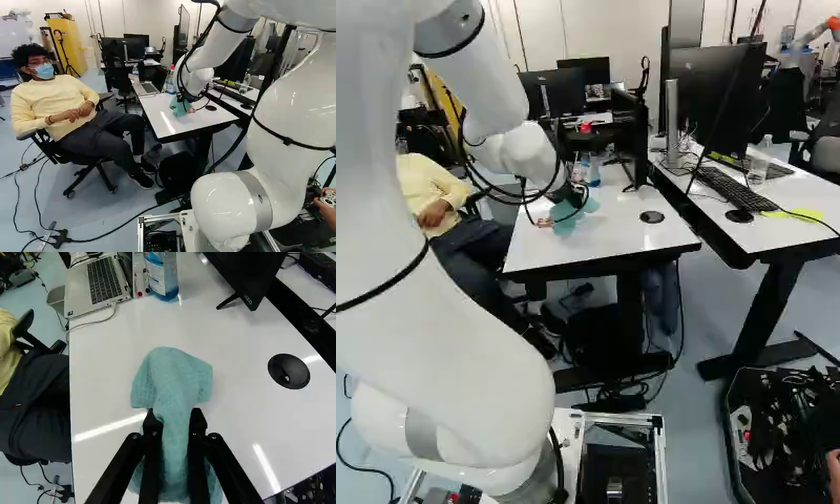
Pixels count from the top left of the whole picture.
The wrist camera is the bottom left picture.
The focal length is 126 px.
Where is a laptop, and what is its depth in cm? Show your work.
Position in the image: (102, 280)
Opposite edges: (64, 295), (132, 272)
Apparent span = √((132 − 64)² + (295 − 272)²) = 72 px
Real span ≈ 25.4 cm
Distance = focal length × real span / apparent span = 126 × 25.4 / 72 = 44.4 cm
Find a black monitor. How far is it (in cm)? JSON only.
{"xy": [246, 275], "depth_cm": 28.1}
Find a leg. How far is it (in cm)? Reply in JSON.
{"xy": [37, 409], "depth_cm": 49.2}
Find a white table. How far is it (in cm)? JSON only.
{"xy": [104, 383], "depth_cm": 30.6}
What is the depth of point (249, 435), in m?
0.238
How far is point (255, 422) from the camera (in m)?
0.246
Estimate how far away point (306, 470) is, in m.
0.210
